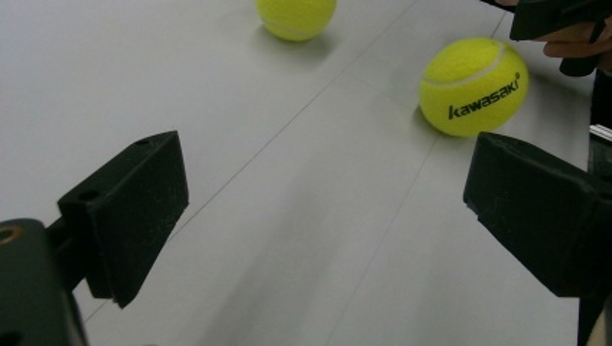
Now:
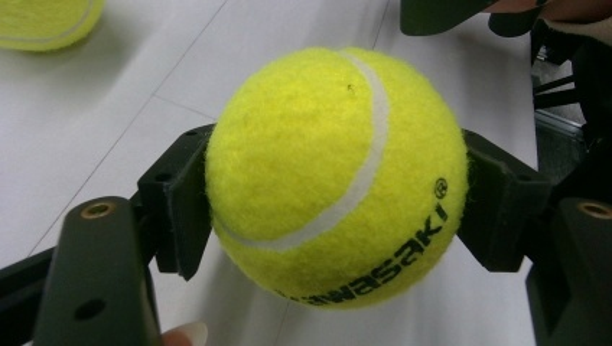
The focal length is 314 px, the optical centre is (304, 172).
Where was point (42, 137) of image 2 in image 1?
[291, 78]
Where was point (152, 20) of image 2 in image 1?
[340, 37]
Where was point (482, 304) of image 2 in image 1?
hidden
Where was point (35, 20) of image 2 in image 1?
[309, 22]
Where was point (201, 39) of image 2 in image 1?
[367, 50]
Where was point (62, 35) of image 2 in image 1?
[311, 32]
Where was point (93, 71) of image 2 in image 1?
[312, 55]
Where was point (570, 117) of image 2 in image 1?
out of view
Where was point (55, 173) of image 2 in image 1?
[298, 94]
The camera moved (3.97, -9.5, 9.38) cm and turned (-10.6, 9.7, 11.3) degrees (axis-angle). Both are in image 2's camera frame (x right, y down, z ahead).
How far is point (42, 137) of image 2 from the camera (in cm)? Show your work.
Match in image 1: (291, 78)
Lens distortion: small
With the camera's turn undone = (291, 78) rotated by (10.6, -9.7, -11.3) degrees = (207, 17)
Shift in x = 207 - 42 = 165 px
Pixels from centre = 207 - 304 = -97 px
Depth = (focal length * move right - pixels from centre * move ahead) / shift = (314 * 3.97 - (-97) * 9.38) / 165 = (1246.58 - (-909.86)) / 165 = 2156.44 / 165 = 13.1 cm
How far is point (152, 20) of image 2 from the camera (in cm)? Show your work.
Match in image 1: (340, 37)
Lens distortion: small
With the camera's turn undone = (340, 37) rotated by (10.6, -9.7, -11.3) degrees = (252, -38)
Shift in x = 252 - 152 = 100 px
Pixels from centre = 252 - 304 = -52 px
Depth = (focal length * move right - pixels from centre * move ahead) / shift = (314 * 3.97 - (-52) * 9.38) / 100 = (1246.58 - (-487.76)) / 100 = 1734.34 / 100 = 17.3 cm
